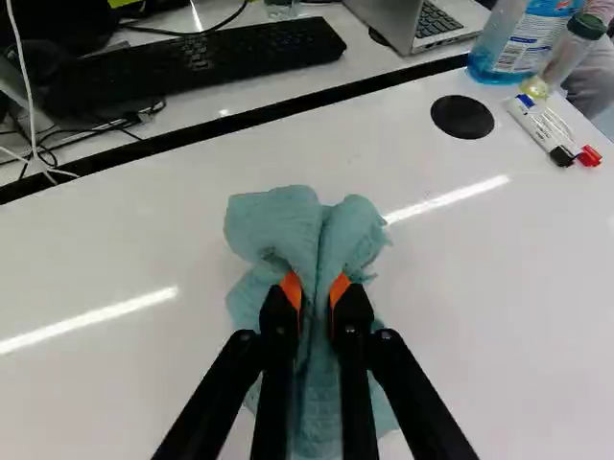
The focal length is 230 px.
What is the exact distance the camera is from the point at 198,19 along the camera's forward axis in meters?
0.434

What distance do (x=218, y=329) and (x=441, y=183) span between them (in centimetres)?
30.7

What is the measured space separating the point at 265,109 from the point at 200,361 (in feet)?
1.099

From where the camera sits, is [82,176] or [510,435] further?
[82,176]

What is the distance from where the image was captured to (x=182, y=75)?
0.323m

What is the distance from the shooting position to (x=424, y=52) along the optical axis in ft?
1.253

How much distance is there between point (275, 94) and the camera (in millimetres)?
347

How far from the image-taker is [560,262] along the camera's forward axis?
0.812ft

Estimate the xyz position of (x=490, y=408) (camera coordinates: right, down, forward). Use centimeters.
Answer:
(15.4, 14.9, 19.6)

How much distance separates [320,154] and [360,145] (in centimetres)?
5.7

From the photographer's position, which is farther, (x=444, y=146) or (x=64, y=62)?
(x=64, y=62)

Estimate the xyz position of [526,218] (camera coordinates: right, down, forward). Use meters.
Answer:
(0.251, -0.025, 0.269)

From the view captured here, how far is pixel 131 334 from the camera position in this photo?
22.1 centimetres

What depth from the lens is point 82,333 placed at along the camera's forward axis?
22.1 cm

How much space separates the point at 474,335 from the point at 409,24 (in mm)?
428

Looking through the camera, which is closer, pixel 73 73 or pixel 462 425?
pixel 462 425

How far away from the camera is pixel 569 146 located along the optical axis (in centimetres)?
29.0

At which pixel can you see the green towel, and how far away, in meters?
(272,218), 0.147 meters
